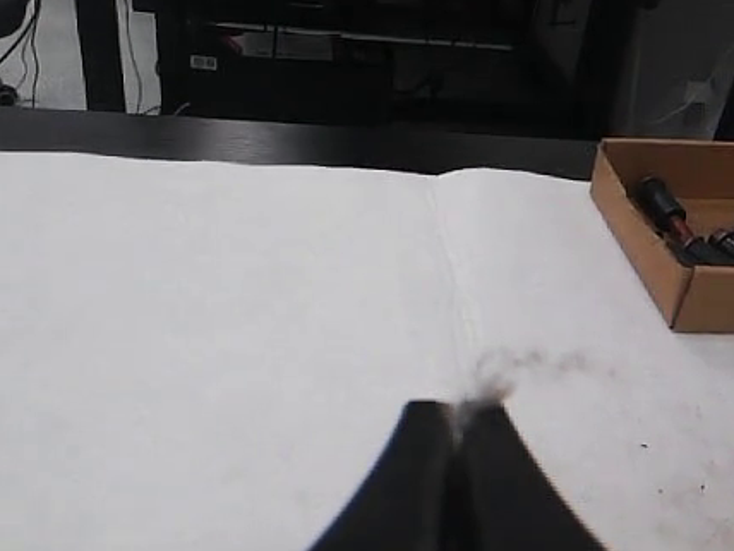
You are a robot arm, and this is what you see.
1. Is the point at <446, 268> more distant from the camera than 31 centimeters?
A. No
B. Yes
B.
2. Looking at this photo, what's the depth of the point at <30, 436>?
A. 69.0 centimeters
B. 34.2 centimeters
B.
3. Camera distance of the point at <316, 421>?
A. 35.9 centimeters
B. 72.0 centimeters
A.
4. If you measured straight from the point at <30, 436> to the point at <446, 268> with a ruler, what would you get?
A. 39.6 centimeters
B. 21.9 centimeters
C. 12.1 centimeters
B.
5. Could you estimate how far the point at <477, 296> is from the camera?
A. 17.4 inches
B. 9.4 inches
A.
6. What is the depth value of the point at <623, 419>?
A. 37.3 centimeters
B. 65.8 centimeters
A.
